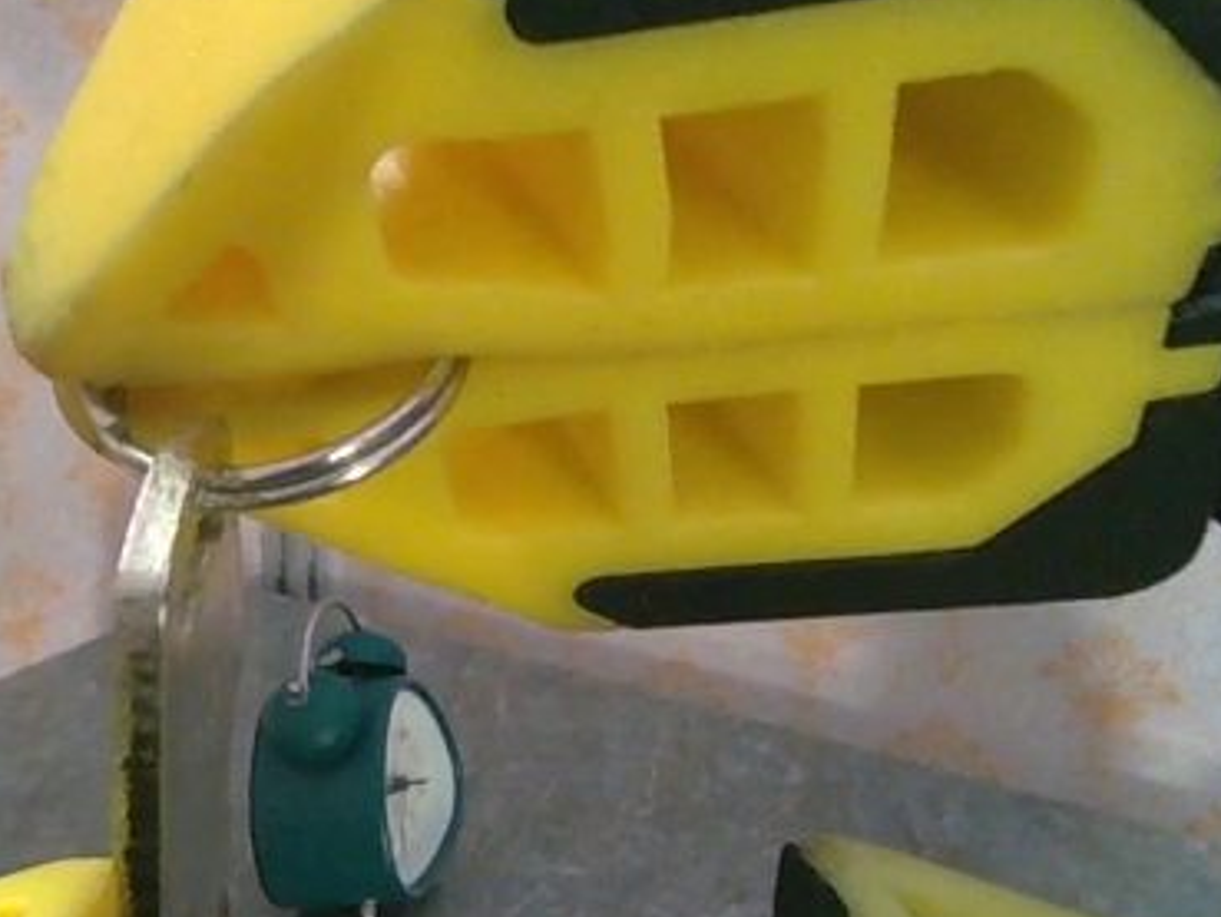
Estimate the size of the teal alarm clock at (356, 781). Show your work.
Actual span ≈ 10.0 cm
Edge pixels: (312, 909), (402, 650)
Apparent span = √((402 - 312)² + (909 - 650)²) = 274 px
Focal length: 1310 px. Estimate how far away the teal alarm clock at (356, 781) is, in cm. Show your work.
Depth = focal length × actual span / apparent span = 1310 × 10.0 / 274 = 47.8 cm
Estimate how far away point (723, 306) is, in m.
0.065
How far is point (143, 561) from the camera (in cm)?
6.7
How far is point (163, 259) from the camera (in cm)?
6.5
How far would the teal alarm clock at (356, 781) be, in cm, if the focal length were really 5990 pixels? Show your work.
Depth = focal length × actual span / apparent span = 5990 × 10.0 / 274 = 218.6 cm
